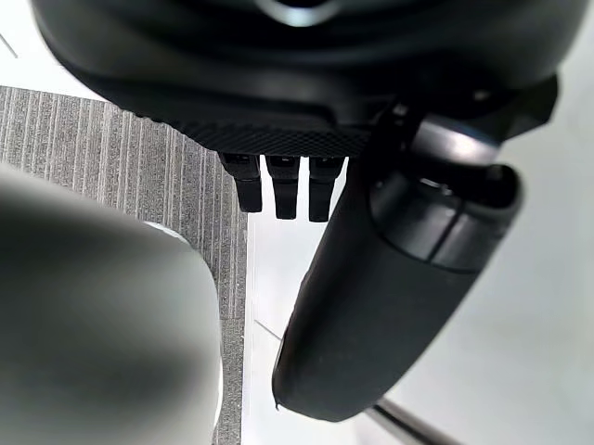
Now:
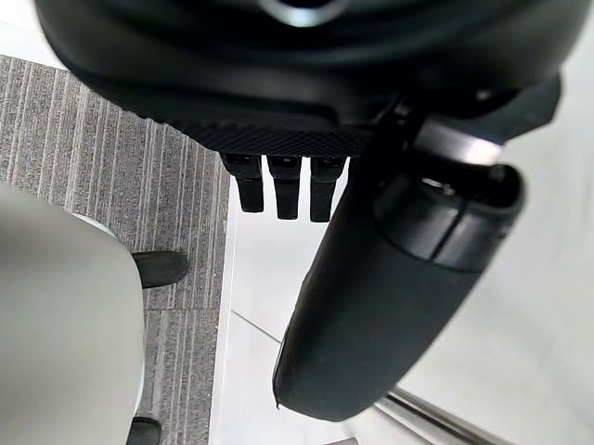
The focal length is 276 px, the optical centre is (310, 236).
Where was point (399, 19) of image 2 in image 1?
on the gripper
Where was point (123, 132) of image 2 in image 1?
[145, 152]
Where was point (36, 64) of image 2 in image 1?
[62, 96]
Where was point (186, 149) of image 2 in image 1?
[204, 164]
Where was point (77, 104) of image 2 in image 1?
[101, 129]
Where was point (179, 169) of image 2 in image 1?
[199, 183]
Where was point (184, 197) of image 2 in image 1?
[204, 210]
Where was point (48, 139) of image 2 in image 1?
[77, 165]
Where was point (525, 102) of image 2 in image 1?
on the gripper
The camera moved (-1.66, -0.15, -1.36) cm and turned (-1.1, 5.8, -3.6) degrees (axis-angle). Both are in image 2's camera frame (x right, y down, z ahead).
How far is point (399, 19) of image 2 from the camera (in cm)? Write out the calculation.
In image 1: it moves with the camera, so can't triangulate
Estimated depth ≈ 3.6 cm
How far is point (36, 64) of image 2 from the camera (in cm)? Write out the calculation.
In image 1: (62, 96)
Lens distortion: too large to triangulate
Estimated depth ≈ 48.9 cm
